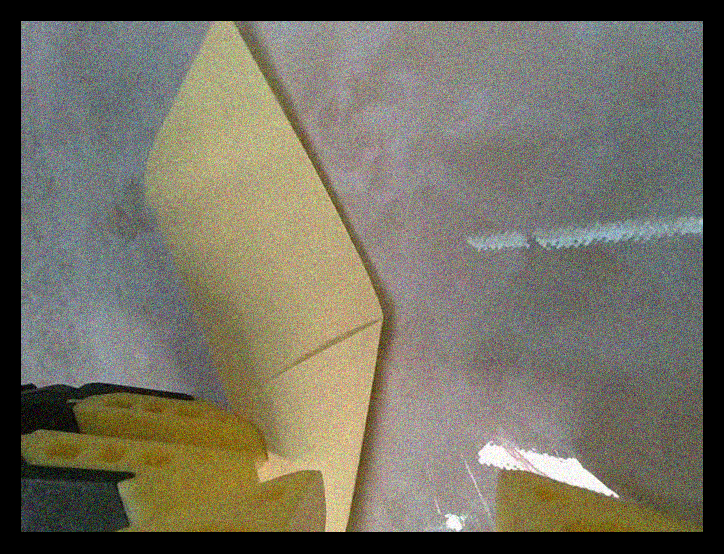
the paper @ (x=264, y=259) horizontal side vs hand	Left.
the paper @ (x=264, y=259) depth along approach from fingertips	8.6 cm.
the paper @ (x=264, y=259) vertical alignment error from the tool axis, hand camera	Up: 1.8 cm.
